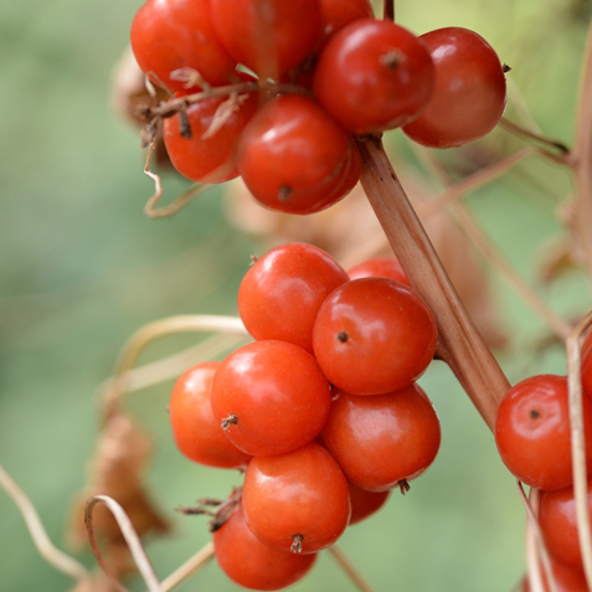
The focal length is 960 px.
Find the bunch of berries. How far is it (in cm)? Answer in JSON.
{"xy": [312, 407], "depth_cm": 9.2}
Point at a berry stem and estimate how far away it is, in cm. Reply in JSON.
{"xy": [432, 283], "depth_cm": 9.6}
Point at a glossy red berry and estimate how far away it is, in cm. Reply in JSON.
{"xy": [374, 336], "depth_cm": 8.8}
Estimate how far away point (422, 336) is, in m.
0.09
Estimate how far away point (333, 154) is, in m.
0.08
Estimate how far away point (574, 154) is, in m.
0.12
